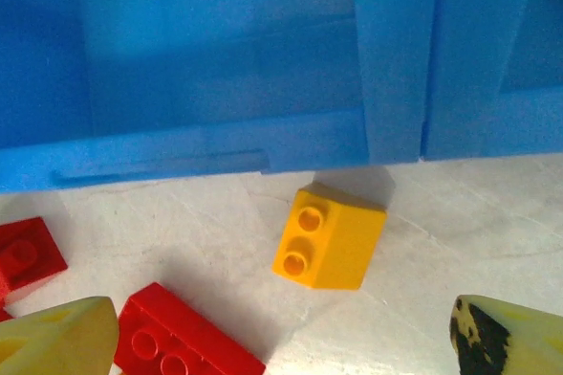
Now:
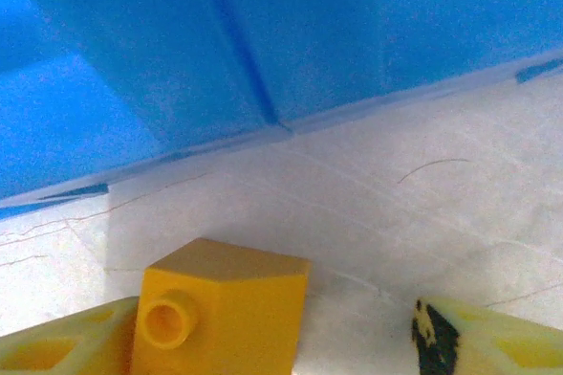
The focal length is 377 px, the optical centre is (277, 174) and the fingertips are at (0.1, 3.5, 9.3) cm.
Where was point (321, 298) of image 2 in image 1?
[390, 234]
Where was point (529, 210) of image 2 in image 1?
[542, 199]
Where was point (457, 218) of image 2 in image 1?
[492, 196]
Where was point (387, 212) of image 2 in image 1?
[445, 185]
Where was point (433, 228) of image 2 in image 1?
[474, 200]
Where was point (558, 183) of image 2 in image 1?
out of view
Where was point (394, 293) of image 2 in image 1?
[439, 238]
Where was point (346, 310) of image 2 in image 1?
[405, 244]
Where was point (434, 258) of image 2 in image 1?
[470, 219]
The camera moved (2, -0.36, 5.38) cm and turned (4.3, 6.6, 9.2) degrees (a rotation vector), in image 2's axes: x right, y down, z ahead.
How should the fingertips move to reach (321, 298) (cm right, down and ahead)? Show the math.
Same point in image 1: (390, 234)
Lens distortion: small
Corrected for the turn = (390, 234) rotated by (-4.3, -6.6, -9.2) degrees = (356, 246)
Disparity in y = 246 - 298 = -52 px
Pixels from centre = 246 - 174 = 72 px
Depth = (focal length * move down - pixels from centre * move ahead) / disparity = (377 * (-0.36) - 72 * 5.38) / (-52) = (-135.72 - 387.36) / (-52) = -523.08 / (-52) = 10.1 cm
Right of the camera = (x - centre x) * depth / focal length = (321 - 277) * 10.1 / 377 = 1.2 cm
Down from the camera = (y - centre y) * depth / focal length = (298 - 174) * 10.1 / 377 = 3.3 cm
From the fingertips = (right, down, depth) - fingertips = (1.2, 3.3, 10.1) - (0.1, 3.5, 9.3) = (1.1, -0.2, 0.8) cm
If I closed now, would that point be between the fingertips? maybe
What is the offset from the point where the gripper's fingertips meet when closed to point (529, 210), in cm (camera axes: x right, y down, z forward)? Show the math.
Same point in image 1: (542, 199)
Lens distortion: small
Corrected for the turn = (542, 199) rotated by (-4.3, -6.6, -9.2) degrees = (485, 188)
Disparity in x = 485 - 529 = -44 px
Pixels from centre = 485 - 277 = 208 px
Depth = (focal length * move right - pixels from centre * move ahead) / disparity = (377 * 2 - 208 * 5.38) / (-44) = (754 - 1119.04) / (-44) = -365.04 / (-44) = 8.3 cm
Right of the camera = (x - centre x) * depth / focal length = (529 - 277) * 8.3 / 377 = 5.5 cm
Down from the camera = (y - centre y) * depth / focal length = (210 - 174) * 8.3 / 377 = 0.8 cm
From the fingertips = (right, down, depth) - fingertips = (5.5, 0.8, 8.3) - (0.1, 3.5, 9.3) = (5.4, -2.7, -1.0) cm
If I closed now, would that point be between the fingertips? no
